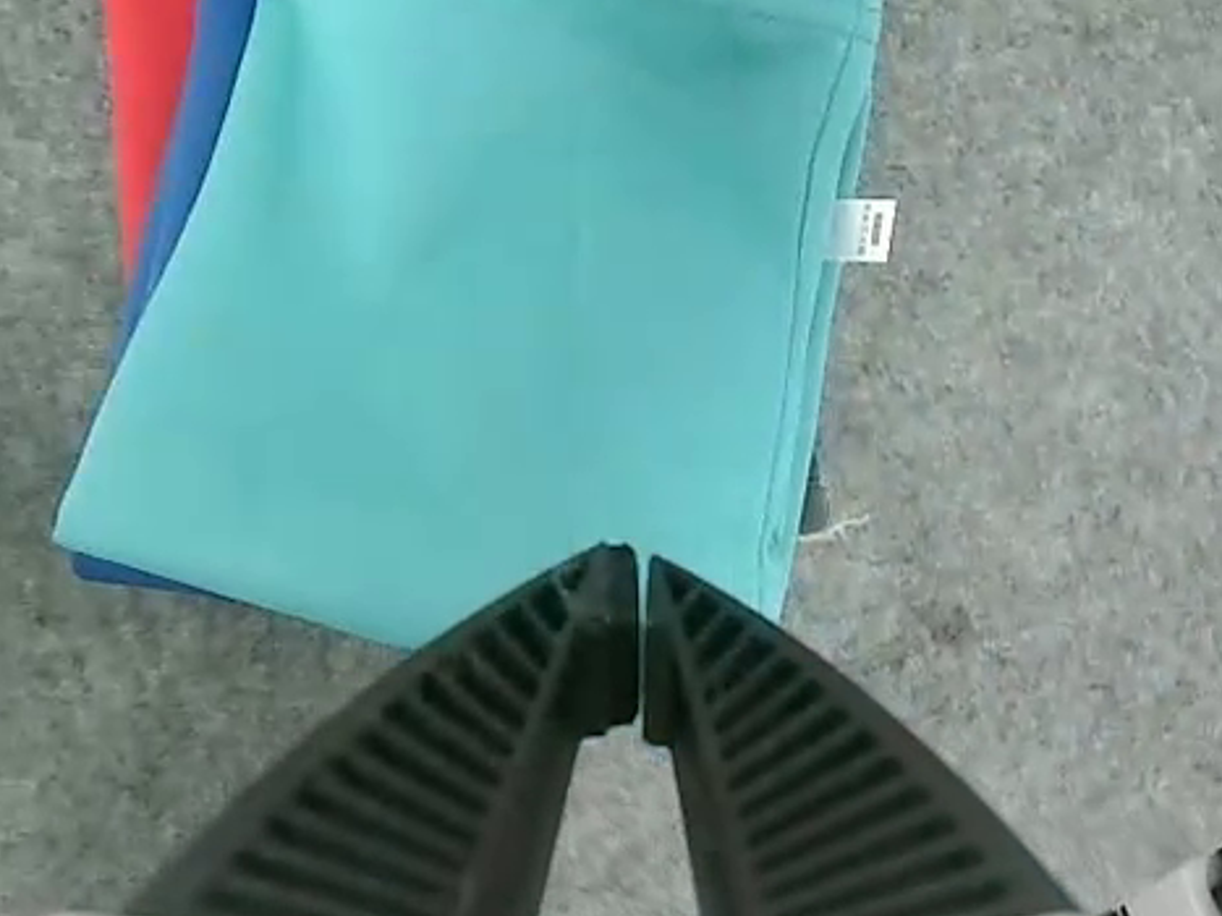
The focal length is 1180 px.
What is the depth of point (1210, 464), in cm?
38.1
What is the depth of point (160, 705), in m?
0.285
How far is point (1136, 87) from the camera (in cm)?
37.8
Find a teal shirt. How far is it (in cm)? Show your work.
Pixel: (488, 263)
Edge pixels: (164, 162), (831, 309)
Apparent span = √((831 − 164)² + (309 − 162)²) = 683 px
Physical span ≈ 14.8 cm
Distance = focal length × physical span ÷ apparent span = 1180 × 14.8 ÷ 683 = 25.6 cm
